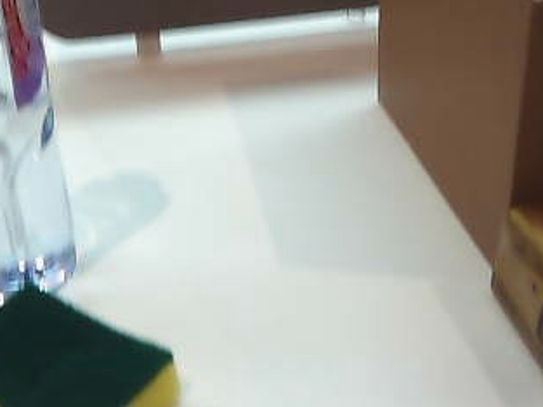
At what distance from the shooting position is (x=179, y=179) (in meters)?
0.568

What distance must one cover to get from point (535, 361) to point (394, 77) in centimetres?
25.8

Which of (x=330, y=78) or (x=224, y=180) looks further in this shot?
(x=330, y=78)

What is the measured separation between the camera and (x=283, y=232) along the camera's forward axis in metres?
0.514

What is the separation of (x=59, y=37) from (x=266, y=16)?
193mm

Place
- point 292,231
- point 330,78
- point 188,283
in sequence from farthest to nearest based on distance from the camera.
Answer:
point 330,78
point 292,231
point 188,283

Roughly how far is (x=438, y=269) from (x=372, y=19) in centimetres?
39.1

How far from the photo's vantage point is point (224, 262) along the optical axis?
491 mm

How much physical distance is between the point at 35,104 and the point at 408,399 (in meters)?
0.242

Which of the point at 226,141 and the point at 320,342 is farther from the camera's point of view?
the point at 226,141

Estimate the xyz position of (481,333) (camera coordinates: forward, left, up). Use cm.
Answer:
(44.0, -11.3, -7.0)

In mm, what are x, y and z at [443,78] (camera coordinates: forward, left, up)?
(505, -110, 80)

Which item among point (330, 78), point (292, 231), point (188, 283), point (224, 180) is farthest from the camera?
point (330, 78)

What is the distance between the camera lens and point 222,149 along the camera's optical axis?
1.967 feet

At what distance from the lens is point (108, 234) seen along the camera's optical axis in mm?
514

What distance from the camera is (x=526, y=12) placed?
383mm

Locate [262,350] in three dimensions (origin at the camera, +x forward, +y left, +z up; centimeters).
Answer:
(43.0, 0.5, -7.8)

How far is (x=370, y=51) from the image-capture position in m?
0.745

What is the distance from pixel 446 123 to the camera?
0.516m

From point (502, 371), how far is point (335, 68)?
1.214 ft

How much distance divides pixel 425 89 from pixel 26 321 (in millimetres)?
303

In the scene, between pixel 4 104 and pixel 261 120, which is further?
pixel 261 120

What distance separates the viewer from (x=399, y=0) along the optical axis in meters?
0.564
